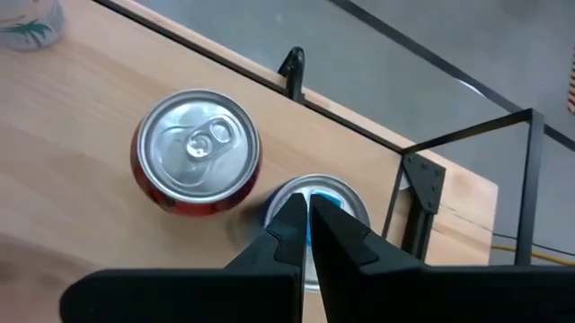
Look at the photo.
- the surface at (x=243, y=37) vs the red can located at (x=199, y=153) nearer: the red can located at (x=199, y=153)
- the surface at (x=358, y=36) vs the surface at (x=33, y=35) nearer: the surface at (x=33, y=35)
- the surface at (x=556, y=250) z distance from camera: 150.3 cm
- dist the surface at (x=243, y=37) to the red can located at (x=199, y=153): 123.7 cm
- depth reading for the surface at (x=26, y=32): 21.2 cm
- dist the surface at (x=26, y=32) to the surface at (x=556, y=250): 213.3 cm
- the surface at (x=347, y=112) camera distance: 35.6 cm
